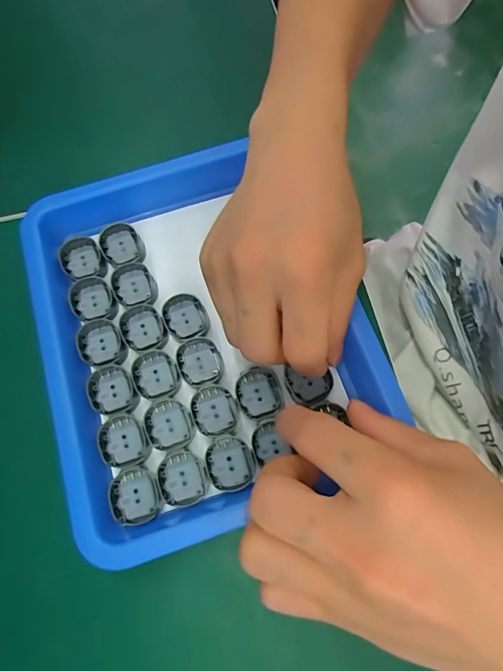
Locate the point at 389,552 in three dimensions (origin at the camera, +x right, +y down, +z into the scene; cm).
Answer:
(4.5, 7.1, 13.8)

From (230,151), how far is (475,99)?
1298 mm

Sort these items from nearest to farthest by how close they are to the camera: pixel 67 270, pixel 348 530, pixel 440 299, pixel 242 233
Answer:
pixel 348 530
pixel 242 233
pixel 67 270
pixel 440 299

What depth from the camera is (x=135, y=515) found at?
0.218 meters

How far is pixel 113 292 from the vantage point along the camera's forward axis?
0.261 metres

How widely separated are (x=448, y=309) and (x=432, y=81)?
1.169 metres

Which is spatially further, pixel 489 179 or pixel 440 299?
pixel 440 299

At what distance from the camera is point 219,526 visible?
203 millimetres

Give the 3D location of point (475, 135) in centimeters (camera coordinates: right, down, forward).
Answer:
(13.9, -12.3, 26.1)

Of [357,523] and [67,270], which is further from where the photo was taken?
[67,270]

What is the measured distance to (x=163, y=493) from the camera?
0.731 feet

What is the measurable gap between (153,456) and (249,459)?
0.170 ft

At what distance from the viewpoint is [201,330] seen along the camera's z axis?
0.824ft

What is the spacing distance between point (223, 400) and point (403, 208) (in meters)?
1.108

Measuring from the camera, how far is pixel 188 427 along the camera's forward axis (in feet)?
0.763

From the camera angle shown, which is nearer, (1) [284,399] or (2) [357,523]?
(2) [357,523]

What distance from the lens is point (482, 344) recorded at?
27.6cm

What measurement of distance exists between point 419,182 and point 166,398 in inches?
44.76

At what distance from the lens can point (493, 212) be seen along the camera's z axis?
0.255 m

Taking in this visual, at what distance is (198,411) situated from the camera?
23.5cm

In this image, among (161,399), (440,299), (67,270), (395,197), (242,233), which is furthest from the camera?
(395,197)

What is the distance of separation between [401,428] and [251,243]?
10.7 cm

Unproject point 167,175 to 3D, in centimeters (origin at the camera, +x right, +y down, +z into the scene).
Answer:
(-5.4, -10.3, 27.1)
